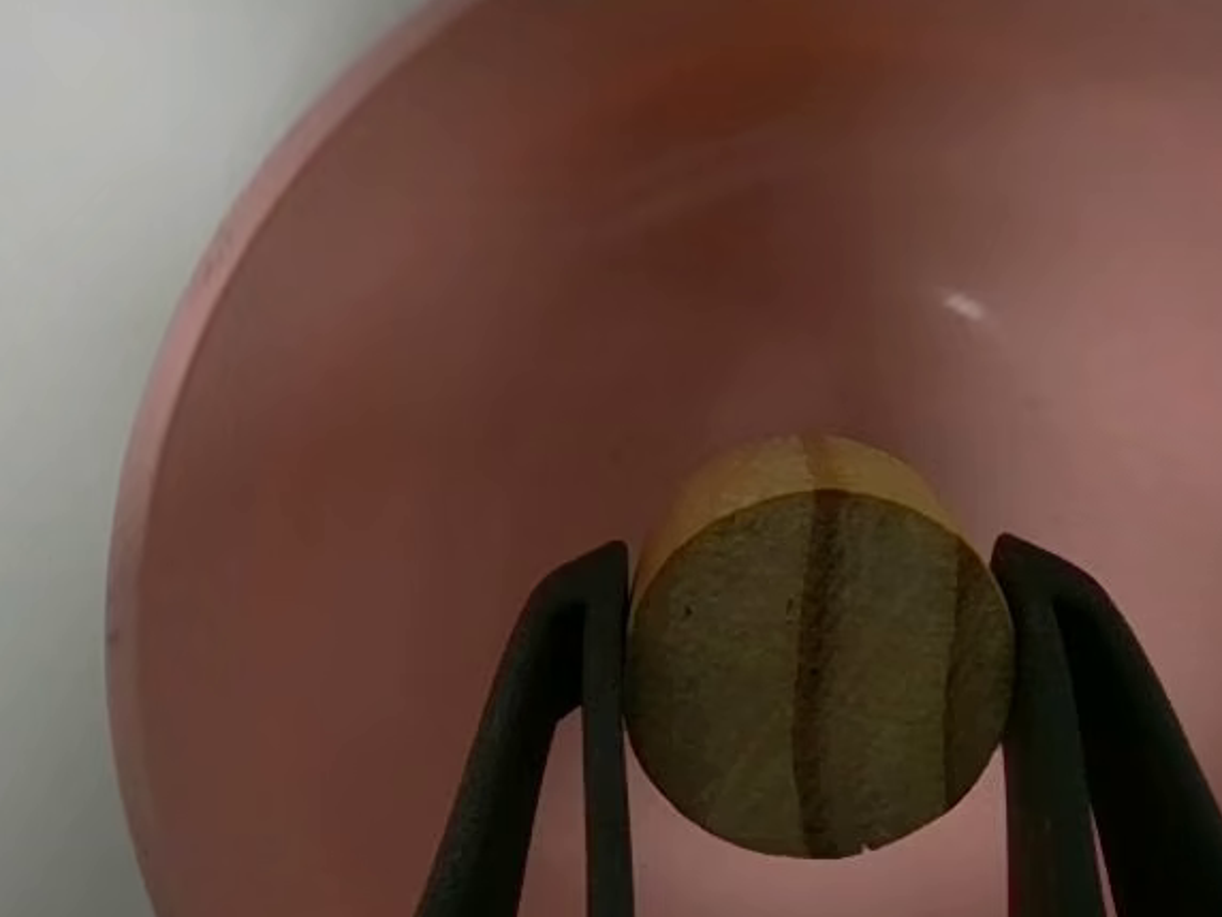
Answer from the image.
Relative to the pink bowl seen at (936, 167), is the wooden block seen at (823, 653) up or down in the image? down
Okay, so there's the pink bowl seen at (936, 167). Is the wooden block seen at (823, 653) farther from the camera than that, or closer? closer
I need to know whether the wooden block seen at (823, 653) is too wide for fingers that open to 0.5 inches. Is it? Yes
